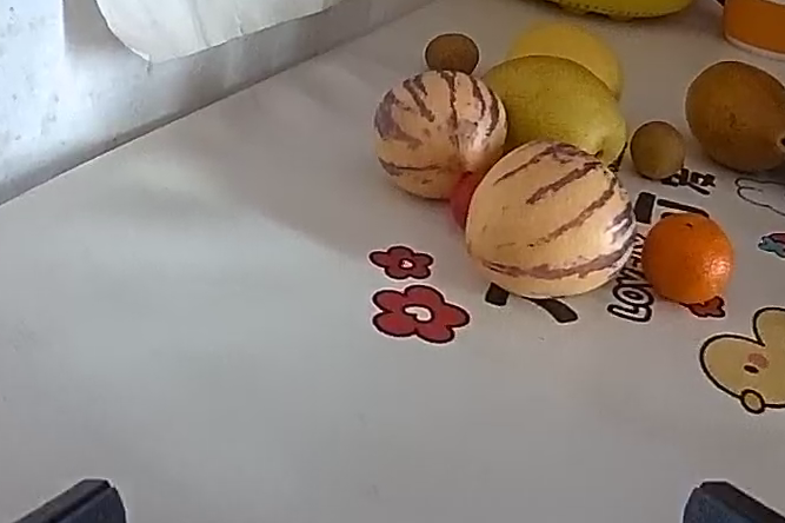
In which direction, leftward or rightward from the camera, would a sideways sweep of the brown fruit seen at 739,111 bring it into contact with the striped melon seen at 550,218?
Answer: leftward
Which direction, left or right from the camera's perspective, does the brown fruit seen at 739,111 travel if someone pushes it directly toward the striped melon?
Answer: left
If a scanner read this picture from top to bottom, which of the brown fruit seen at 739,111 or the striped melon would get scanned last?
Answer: the striped melon
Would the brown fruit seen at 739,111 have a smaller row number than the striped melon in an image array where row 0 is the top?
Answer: yes
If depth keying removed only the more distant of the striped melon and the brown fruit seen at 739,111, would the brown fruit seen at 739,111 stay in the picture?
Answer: no
